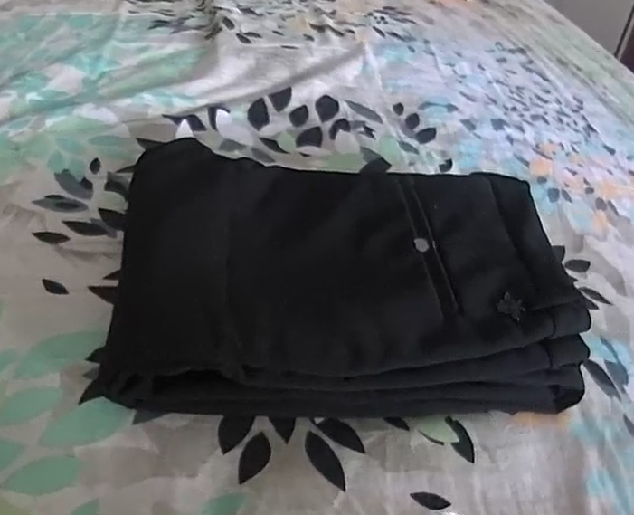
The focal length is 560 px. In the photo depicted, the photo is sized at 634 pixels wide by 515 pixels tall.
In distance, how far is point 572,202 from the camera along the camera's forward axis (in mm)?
581

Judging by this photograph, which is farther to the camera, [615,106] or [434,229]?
[615,106]

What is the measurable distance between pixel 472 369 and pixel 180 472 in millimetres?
181

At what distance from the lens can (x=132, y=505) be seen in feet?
0.83

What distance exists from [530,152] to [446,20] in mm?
427

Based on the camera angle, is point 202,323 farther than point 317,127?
No

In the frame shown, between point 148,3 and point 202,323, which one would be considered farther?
point 148,3

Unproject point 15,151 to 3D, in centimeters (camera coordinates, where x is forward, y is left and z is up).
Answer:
(47.0, 27.7, 11.1)

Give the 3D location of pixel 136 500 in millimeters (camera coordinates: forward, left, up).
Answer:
(257, 91, -125)

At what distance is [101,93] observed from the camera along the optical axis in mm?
560

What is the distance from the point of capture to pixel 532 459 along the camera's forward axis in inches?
12.85

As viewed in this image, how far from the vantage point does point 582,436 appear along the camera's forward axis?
348 millimetres

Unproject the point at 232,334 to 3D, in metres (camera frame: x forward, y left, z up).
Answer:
(0.304, 0.046, -0.042)

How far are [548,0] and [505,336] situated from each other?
10.924 feet

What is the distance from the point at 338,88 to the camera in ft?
2.11

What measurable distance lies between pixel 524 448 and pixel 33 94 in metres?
0.57

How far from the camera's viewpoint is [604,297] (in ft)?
1.55

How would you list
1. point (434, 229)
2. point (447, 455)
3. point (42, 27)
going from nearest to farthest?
point (447, 455) < point (434, 229) < point (42, 27)

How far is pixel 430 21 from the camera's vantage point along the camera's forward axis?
0.92 m

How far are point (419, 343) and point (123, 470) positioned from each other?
0.18m

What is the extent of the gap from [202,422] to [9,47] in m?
0.60

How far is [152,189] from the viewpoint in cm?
41.4

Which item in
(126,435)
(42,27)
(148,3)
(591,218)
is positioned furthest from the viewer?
(148,3)
